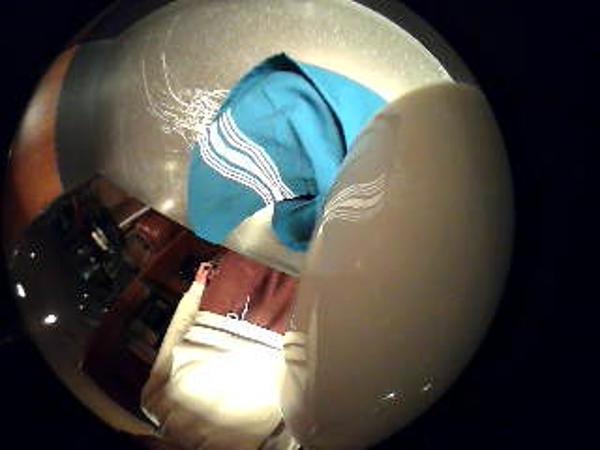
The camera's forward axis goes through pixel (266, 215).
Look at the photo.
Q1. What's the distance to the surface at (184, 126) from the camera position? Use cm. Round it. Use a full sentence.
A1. In this image, the depth of the surface at (184, 126) is roughly 22 centimeters.

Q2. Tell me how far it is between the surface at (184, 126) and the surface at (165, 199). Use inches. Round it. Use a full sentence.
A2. Measured point to point, the surface at (184, 126) and the surface at (165, 199) are 8 inches apart.

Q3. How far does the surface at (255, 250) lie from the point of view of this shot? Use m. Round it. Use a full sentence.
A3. Relative to the camera, the surface at (255, 250) sits at a depth of 0.34 meters.

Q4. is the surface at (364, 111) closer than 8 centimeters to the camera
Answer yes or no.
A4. No.

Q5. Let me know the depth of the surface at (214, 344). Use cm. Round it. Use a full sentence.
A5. The surface at (214, 344) appears at a camera distance of 33 centimeters.

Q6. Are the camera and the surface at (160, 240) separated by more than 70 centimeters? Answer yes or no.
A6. Yes.

